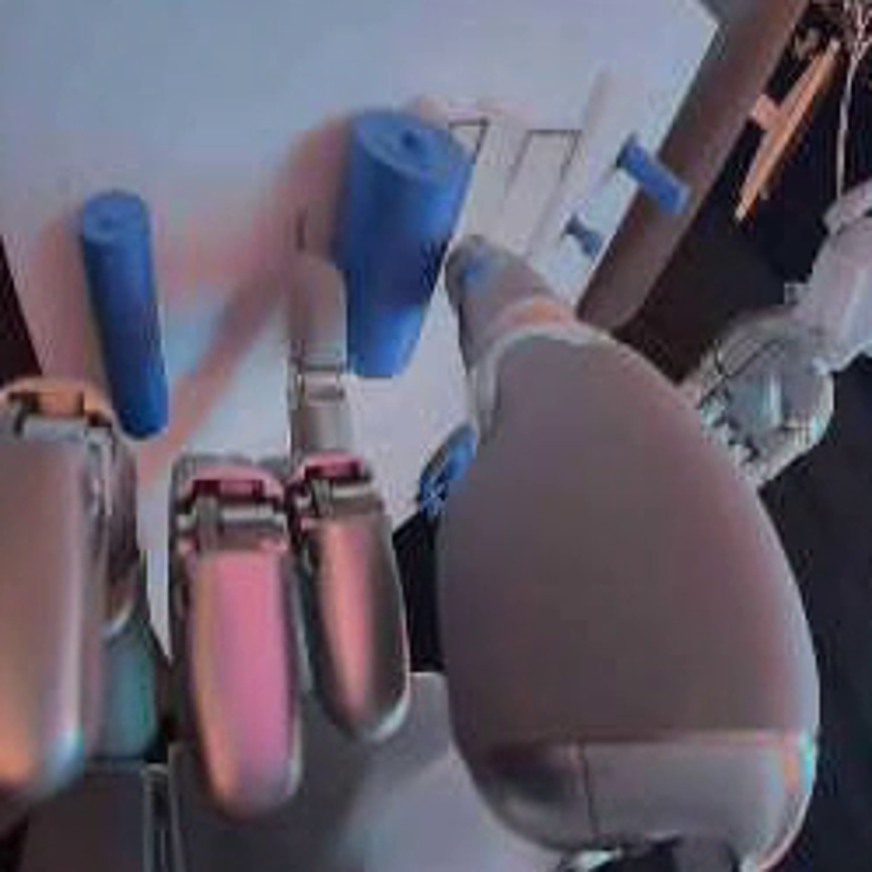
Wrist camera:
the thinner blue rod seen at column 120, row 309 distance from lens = 3 inches.
